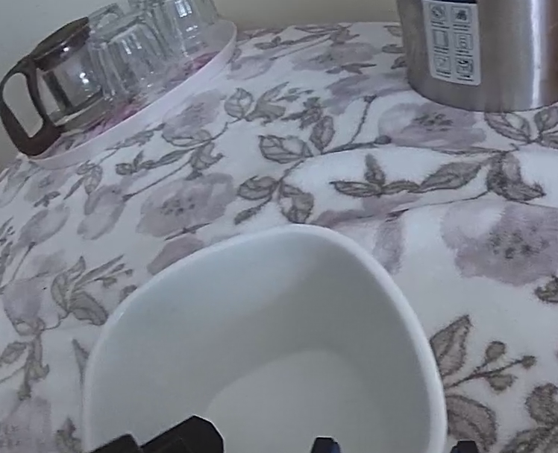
### From the camera, how far is the spot at <274, 99>? (Unit: cm) Number only.
36.5

### Please compute the straight-line distance between the spot at <251, 366> and the spot at <207, 358>. (Unit: cm) Number only.
2.1

### depth check: the spot at <421, 103> vs the spot at <251, 366>, which is farther
spot at <421, 103>

### Tell which is farther away: the spot at <383, 89> or the spot at <63, 108>.
spot at <63, 108>

### Distance of the spot at <183, 307> from the lens? (Unit: cm) Number only.
16.8

### Guess how far the spot at <207, 358> is from the lens. (Unit: cm) Number only.
17.9

